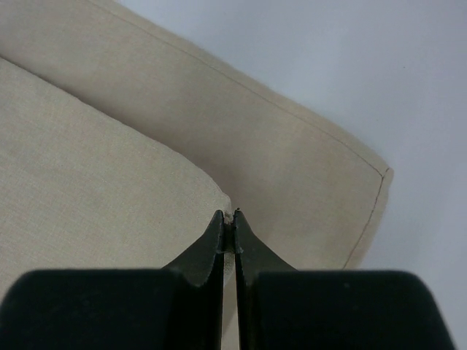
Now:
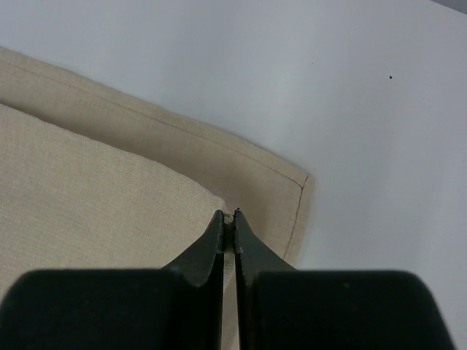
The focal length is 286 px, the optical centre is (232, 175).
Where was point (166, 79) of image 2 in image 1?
[276, 62]
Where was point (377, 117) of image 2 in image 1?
[456, 124]
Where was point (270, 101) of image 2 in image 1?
[363, 96]
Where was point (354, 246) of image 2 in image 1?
[421, 239]
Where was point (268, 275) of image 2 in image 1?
on the gripper
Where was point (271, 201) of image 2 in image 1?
[353, 186]
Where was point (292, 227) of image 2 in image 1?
[369, 213]
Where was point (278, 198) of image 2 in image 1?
[360, 184]
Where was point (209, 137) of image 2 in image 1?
[307, 120]
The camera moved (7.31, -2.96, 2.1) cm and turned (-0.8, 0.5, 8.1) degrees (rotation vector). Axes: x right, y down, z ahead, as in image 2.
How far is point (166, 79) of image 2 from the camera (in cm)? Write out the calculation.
Same point in image 1: (276, 62)
Lens distortion: small
With the camera's turn undone = (276, 62) rotated by (0.8, -0.5, -8.1) degrees = (257, 53)
Parallax in x = 257 - 166 = 91 px
Pixels from centre = 257 - 232 = 25 px
Depth = (focal length · move right - pixels from centre · move ahead) / parallax = (286 · 7.31 - 25 · 2.1) / 91 = (2090.66 - 52.5) / 91 = 2038.16 / 91 = 22.4 cm
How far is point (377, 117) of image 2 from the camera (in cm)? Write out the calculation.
Same point in image 1: (456, 124)
Lens distortion: small
With the camera's turn undone = (456, 124) rotated by (0.8, -0.5, -8.1) degrees = (443, 89)
Parallax in x = 443 - 377 = 66 px
Pixels from centre = 443 - 232 = 211 px
Depth = (focal length · move right - pixels from centre · move ahead) / parallax = (286 · 7.31 - 211 · 2.1) / 66 = (2090.66 - 443.1) / 66 = 1647.56 / 66 = 25.0 cm
